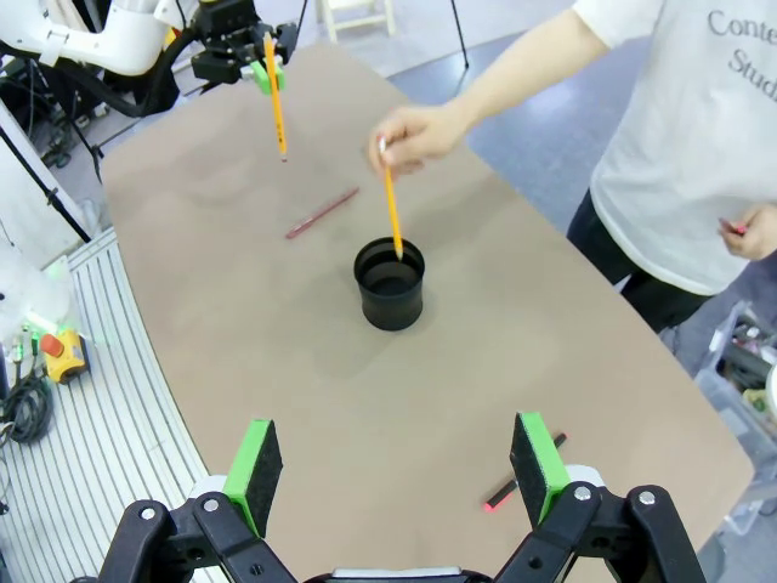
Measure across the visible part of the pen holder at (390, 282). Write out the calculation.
Physical size ≈ 12.0 cm
Edge pixels: (389, 237), (389, 330)
Apparent size = 330 - 237 = 93 px
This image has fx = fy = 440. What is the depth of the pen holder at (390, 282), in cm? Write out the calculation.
Depth = focal length × physical size / apparent size = 440 × 12.0 / 93 = 56.8 cm
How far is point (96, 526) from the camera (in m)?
0.58
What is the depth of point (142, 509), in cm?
8.4
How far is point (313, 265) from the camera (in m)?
0.63
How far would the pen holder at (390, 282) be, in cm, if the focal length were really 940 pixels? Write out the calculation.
Depth = focal length × physical size / apparent size = 940 × 12.0 / 93 = 121.3 cm
